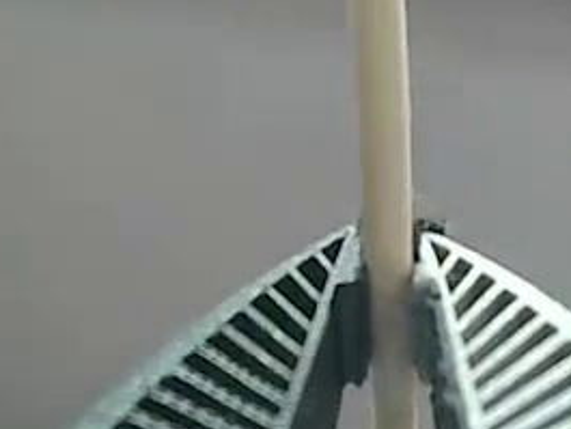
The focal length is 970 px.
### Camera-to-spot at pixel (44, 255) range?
Its depth is about 416 millimetres.

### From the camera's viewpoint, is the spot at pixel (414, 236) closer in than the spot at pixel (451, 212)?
yep

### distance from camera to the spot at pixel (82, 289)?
Approximately 425 millimetres.

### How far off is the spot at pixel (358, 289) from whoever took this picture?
Its depth is about 116 millimetres.

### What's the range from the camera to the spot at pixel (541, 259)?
The depth is 444 millimetres.

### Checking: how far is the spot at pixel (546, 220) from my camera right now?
Approximately 434 millimetres.

